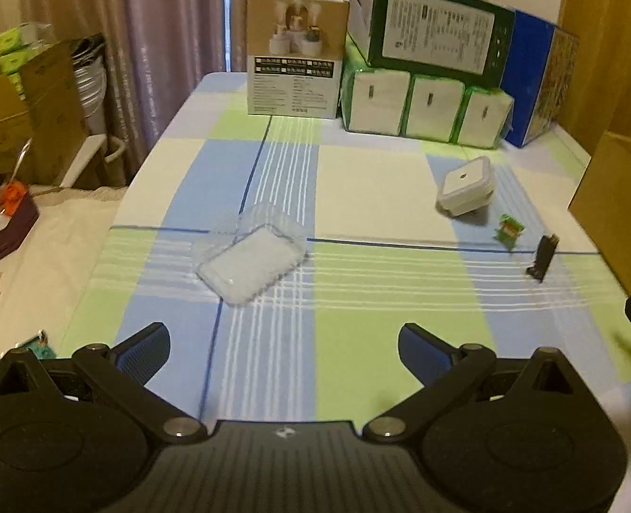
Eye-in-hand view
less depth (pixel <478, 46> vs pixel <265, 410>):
pixel <265, 410>
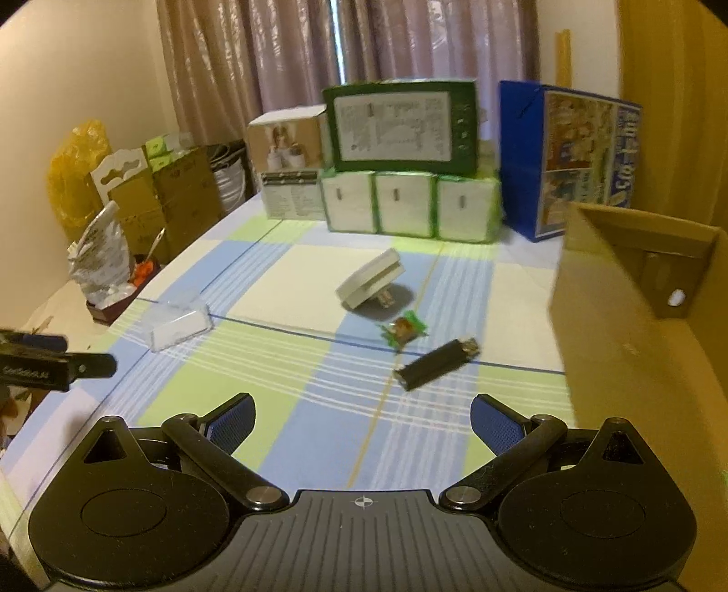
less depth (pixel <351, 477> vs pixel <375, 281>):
pixel <351, 477>
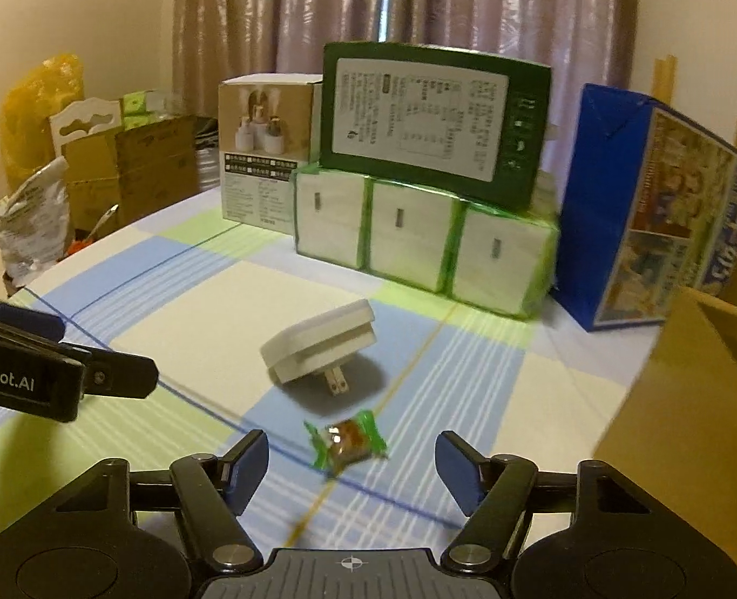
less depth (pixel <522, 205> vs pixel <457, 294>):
pixel <522, 205>
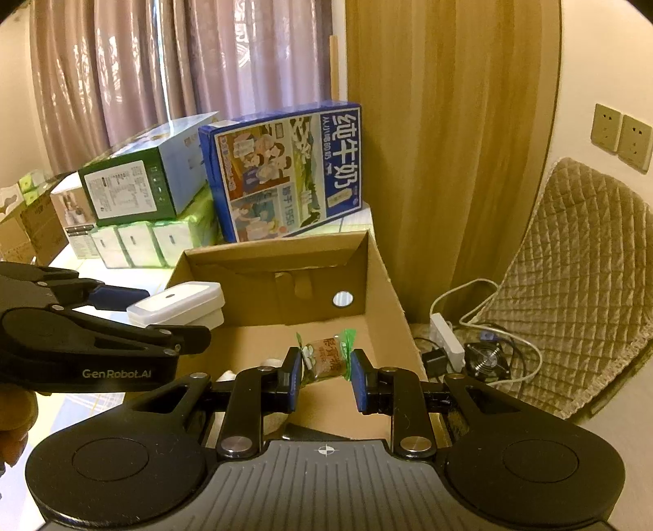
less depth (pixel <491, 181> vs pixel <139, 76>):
pixel <491, 181>
